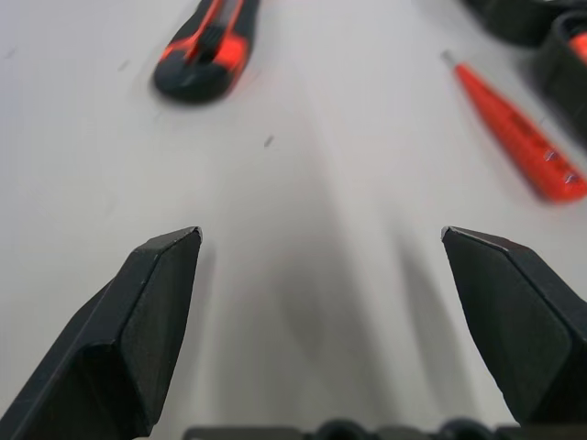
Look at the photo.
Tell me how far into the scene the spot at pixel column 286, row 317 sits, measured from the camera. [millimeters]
114 millimetres
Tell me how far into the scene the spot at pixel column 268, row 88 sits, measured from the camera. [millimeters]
169 millimetres
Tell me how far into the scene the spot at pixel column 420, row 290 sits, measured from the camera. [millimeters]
122 millimetres
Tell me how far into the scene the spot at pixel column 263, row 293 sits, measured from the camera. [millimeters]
118 millimetres
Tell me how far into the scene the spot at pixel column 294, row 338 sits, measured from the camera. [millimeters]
111 millimetres
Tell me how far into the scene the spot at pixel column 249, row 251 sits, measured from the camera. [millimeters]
125 millimetres
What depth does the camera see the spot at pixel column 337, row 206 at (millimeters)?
138 millimetres
